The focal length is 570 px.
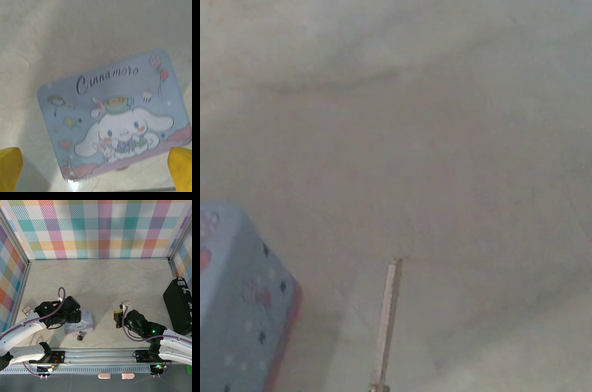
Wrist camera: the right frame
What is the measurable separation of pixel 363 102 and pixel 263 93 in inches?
3.43

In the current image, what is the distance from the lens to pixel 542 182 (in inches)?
12.43

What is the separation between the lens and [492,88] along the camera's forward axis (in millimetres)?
368

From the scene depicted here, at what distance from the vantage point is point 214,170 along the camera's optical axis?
15.55 inches

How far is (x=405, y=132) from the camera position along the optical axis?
366 mm

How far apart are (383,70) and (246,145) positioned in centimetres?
11.0

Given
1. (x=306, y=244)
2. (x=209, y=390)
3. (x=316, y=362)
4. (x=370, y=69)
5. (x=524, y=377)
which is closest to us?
(x=209, y=390)

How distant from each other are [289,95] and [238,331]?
0.216m

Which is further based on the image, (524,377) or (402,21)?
(402,21)

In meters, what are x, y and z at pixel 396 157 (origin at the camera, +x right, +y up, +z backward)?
(0.000, 0.023, -0.356)

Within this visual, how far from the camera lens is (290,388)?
28.1cm

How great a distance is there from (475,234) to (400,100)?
0.120 meters

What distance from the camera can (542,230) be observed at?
0.298m

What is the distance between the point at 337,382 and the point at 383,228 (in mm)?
91

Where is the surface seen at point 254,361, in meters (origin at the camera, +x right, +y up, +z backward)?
(-0.068, -0.080, -0.267)

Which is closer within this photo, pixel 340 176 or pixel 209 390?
pixel 209 390

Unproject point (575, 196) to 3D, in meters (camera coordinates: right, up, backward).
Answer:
(0.093, -0.001, -0.305)

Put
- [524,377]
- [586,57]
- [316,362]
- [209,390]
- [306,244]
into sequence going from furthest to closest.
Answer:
[586,57] > [306,244] > [316,362] > [524,377] > [209,390]

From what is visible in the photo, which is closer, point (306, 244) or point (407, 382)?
point (407, 382)

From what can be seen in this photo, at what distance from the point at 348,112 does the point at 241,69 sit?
0.122 metres

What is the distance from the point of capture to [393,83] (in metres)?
0.396

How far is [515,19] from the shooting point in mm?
400

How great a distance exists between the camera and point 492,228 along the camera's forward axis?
306mm
